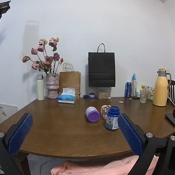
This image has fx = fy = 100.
(1) Could you estimate how far the spot at x=143, y=66 is from the camera?
Solution: Looks like 1.078 m.
(2) Checking: how far is the purple bottle at x=92, y=114 from my camera right now?
Solution: Looks like 0.476 m.
(3) The brown wooden table at x=59, y=127 is how far from the camera?
Solution: Around 0.414 m.
(4) Estimate how far from the lens the tissue box at x=67, y=97 is.
Solution: Approximately 0.788 m.
(5) From where the camera stands, is the spot at x=127, y=69 or the upright blue bottle at x=112, y=118 closer?
Solution: The upright blue bottle at x=112, y=118 is nearer the lens.
(6) Compute the depth of the spot at x=74, y=53 in camera coordinates.
Solution: 0.979 m from the camera.
(7) I'd like the distance from the camera to the spot at x=74, y=61.
Solution: The camera is 0.991 m from the spot at x=74, y=61.
